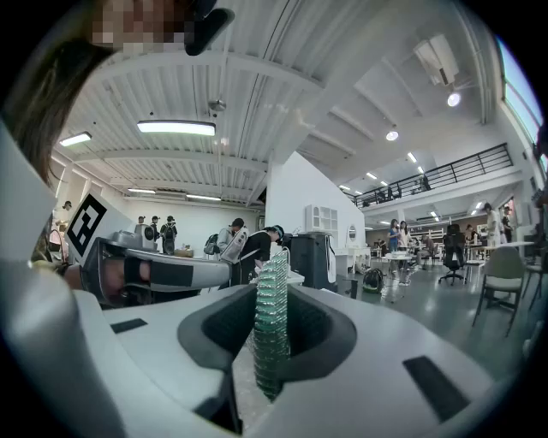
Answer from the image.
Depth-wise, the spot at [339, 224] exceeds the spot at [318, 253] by 1.97 meters.
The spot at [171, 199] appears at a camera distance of 3.88 meters.
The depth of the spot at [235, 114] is 1.49 meters.
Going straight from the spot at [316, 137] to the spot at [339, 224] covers 4.43 meters.
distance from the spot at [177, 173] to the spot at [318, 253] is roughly 3.88 meters
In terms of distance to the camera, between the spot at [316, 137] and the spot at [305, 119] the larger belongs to the spot at [316, 137].
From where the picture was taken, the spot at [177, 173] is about 2.96 meters away.
